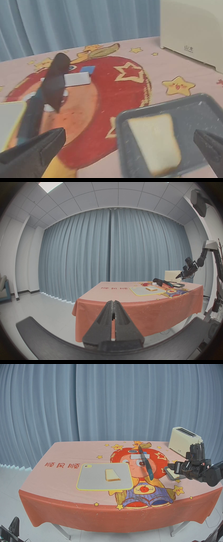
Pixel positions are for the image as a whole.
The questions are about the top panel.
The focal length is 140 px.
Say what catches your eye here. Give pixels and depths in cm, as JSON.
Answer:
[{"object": "tray", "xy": [216, 120], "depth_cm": 16.5}]

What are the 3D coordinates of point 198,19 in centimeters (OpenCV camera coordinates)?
(18.2, -14.2, 22.6)

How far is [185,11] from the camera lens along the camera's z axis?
0.246 m

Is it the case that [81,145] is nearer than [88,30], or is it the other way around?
[81,145]

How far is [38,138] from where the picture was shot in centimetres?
8.2

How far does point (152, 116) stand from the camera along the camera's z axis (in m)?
0.196

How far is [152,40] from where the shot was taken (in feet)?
1.460

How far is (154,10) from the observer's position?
0.832 metres

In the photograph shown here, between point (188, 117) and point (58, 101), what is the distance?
0.224 metres

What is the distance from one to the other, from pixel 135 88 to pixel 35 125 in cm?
18.1

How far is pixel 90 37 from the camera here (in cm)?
96.7

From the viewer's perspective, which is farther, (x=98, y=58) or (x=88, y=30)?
(x=88, y=30)

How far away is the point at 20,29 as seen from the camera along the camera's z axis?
91.1cm

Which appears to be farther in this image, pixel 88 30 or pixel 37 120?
pixel 88 30

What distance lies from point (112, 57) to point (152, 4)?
70.3 centimetres

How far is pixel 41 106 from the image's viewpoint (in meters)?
0.192

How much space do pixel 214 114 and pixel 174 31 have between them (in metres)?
0.230

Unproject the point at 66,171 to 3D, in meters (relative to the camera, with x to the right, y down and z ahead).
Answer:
(-0.059, 0.107, 0.165)
